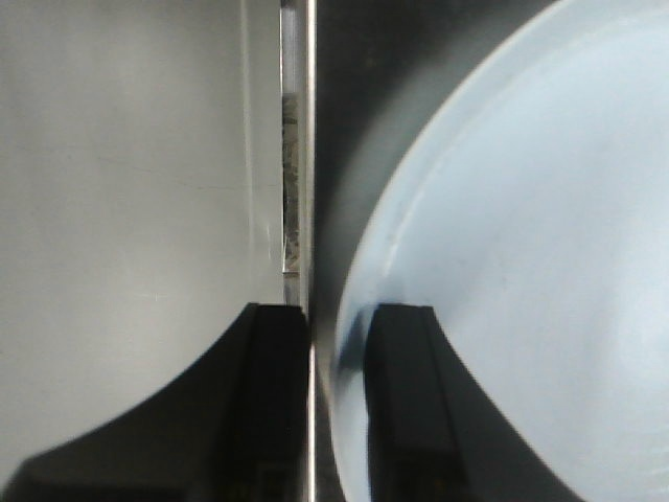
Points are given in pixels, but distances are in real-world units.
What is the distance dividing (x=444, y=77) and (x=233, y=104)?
32.21 inches

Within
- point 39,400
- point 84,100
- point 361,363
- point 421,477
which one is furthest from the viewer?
point 39,400

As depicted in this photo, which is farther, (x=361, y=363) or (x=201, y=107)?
(x=201, y=107)

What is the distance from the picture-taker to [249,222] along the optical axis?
2.876 feet

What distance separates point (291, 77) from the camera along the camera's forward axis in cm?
10.9

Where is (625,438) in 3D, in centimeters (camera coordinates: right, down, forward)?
(8.7, 6.1, 14.9)

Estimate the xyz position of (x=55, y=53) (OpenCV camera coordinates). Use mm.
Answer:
(-431, -280, 838)

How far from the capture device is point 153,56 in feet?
2.797

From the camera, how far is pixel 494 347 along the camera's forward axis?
135 millimetres

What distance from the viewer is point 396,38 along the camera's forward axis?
110mm

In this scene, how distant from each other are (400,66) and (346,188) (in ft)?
0.095

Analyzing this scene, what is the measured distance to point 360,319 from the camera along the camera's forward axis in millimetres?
116

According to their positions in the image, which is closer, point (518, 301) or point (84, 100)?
point (518, 301)

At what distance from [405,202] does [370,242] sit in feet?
0.040

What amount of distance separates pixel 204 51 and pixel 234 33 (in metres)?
0.059

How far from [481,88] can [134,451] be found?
98 mm

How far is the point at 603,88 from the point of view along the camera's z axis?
0.123m

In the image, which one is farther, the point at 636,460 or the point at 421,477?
the point at 636,460

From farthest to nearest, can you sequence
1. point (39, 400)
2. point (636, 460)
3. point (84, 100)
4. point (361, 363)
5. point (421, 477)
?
point (39, 400)
point (84, 100)
point (636, 460)
point (361, 363)
point (421, 477)

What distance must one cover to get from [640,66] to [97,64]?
0.878 metres

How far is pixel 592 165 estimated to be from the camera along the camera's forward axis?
0.419ft

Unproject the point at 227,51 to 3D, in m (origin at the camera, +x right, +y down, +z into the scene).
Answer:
(-0.161, -0.296, 0.872)

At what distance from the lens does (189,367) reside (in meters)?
0.087
